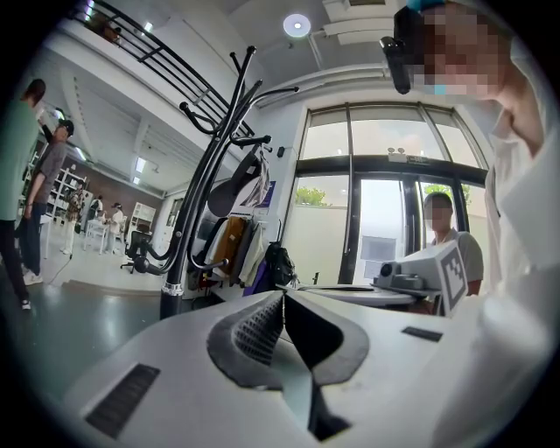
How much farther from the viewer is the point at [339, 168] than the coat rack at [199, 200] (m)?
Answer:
1.56
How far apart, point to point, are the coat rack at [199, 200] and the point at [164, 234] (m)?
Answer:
4.28
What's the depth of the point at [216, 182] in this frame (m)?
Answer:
2.87
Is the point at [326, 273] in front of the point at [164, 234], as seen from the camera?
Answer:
yep
